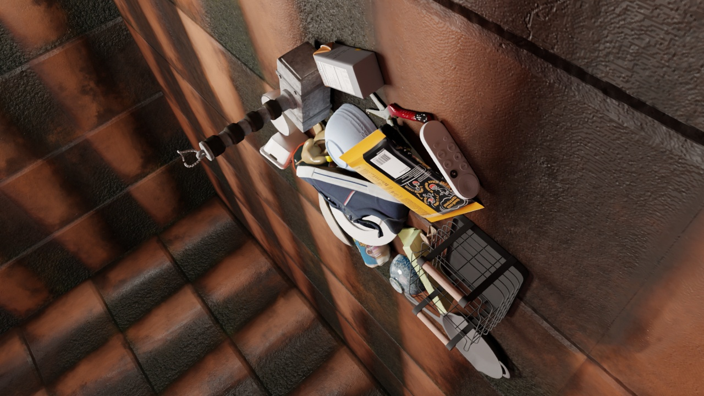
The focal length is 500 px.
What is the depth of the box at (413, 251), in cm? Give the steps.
Edges: (409, 227), (441, 314)
True size ≈ 20.5 cm
Size in pixels = √((441 - 409)² + (314 - 227)²) = 93 px
Depth = focal length × true size / size in pixels = 500 × 20.5 / 93 = 110.2 cm
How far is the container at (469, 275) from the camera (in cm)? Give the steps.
Edges: (497, 243), (427, 327)
True size ≈ 20.1 cm
Size in pixels = √((497 - 427)² + (327 - 243)²) = 109 px
Depth = focal length × true size / size in pixels = 500 × 20.1 / 109 = 92.2 cm
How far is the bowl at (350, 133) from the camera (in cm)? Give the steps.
Edges: (361, 109), (332, 160)
True size ≈ 11.9 cm
Size in pixels = √((361 - 332)² + (160 - 109)²) = 59 px
Depth = focal length × true size / size in pixels = 500 × 11.9 / 59 = 100.8 cm
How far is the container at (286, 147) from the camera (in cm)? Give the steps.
Edges: (298, 129), (273, 164)
True size ≈ 11.1 cm
Size in pixels = √((298 - 273)² + (164 - 129)²) = 43 px
Depth = focal length × true size / size in pixels = 500 × 11.1 / 43 = 129.1 cm
